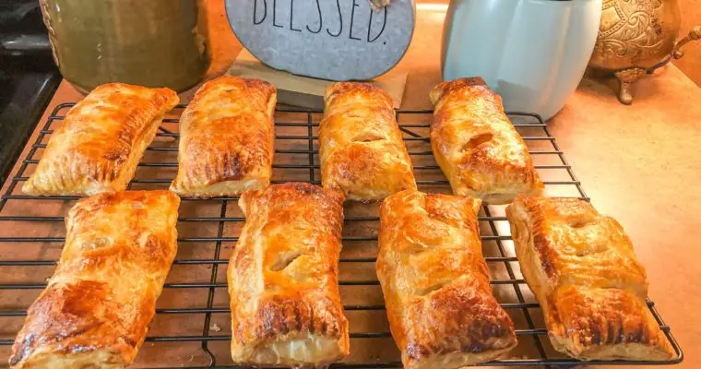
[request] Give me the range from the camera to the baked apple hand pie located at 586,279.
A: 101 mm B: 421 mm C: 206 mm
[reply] B
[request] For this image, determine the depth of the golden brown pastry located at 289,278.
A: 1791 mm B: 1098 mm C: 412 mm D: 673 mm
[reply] C
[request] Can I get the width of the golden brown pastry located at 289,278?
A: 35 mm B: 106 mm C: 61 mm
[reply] C
